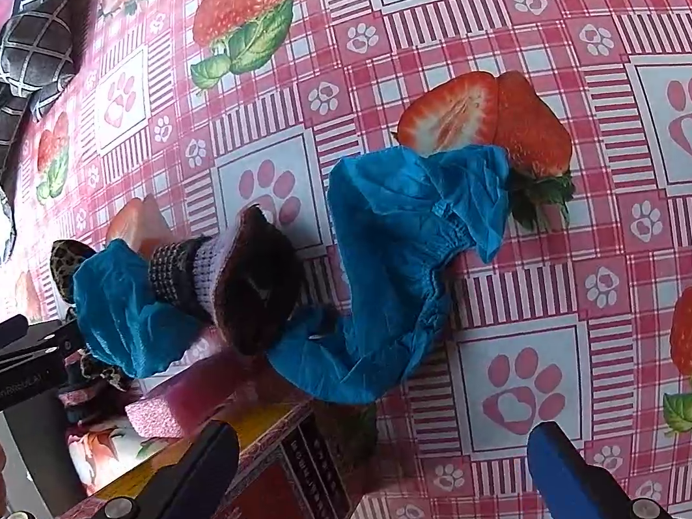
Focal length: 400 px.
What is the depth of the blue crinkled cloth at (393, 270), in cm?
17.7
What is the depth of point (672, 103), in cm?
14.2
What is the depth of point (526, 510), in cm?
20.9
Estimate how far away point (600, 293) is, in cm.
17.6
